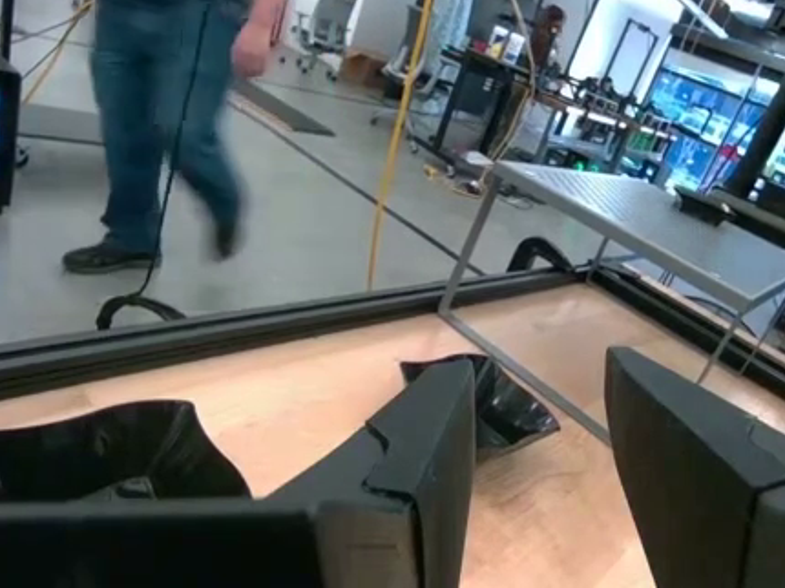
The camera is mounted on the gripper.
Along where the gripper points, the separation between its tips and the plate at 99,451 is 12cm.
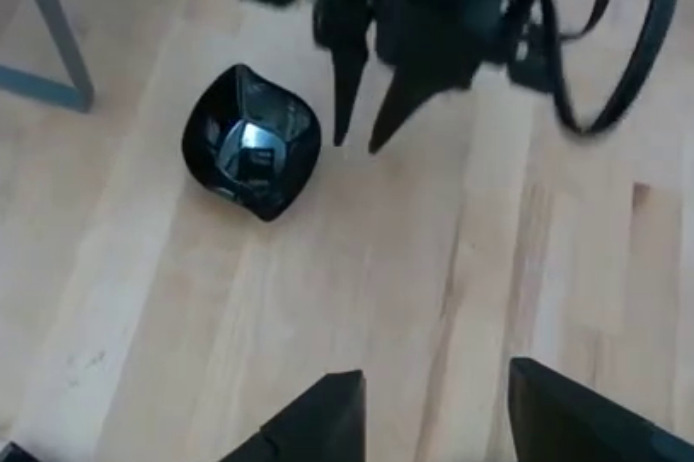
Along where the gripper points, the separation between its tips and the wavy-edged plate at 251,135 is 26cm.
